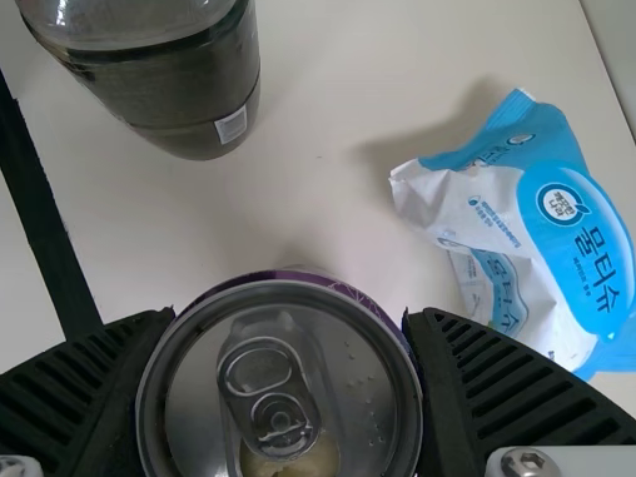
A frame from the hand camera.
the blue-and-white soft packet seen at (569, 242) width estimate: 8.2 centimetres
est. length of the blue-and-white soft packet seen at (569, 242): 13.6 centimetres
